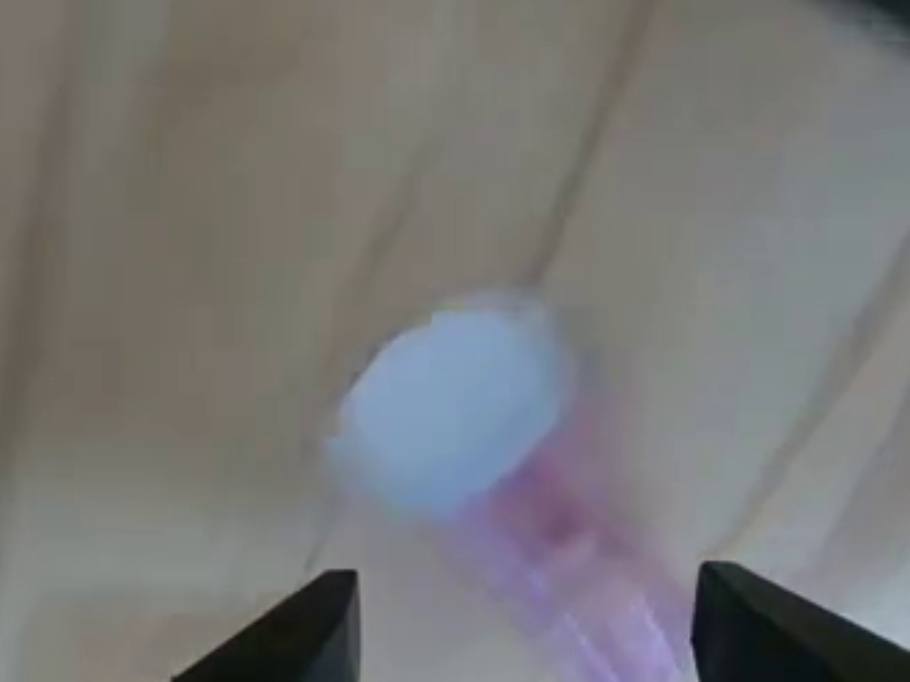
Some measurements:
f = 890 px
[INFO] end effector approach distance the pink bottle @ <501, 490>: 0.023 m
